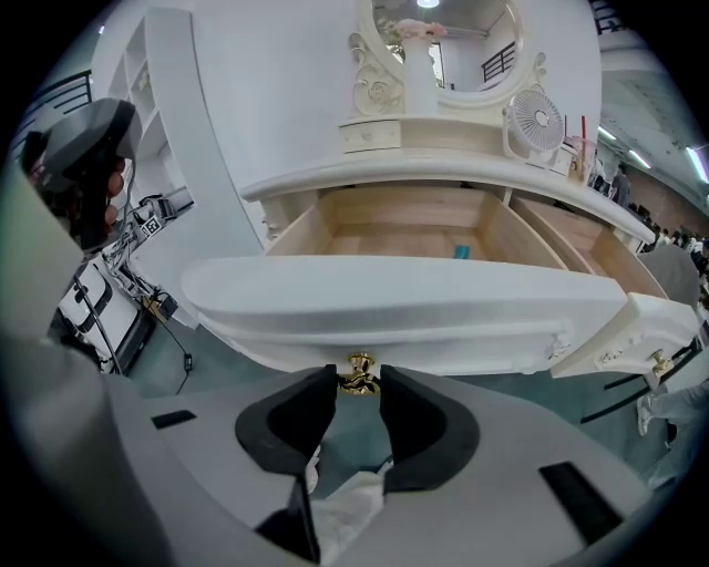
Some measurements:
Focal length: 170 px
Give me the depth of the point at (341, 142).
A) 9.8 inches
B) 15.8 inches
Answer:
B
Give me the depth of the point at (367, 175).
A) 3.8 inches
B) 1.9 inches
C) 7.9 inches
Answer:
C
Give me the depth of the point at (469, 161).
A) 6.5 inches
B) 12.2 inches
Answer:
A
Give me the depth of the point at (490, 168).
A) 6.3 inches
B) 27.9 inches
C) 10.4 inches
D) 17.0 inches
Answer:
A
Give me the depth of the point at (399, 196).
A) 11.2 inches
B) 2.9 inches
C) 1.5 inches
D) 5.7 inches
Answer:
A
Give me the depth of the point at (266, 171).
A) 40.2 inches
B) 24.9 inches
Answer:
B
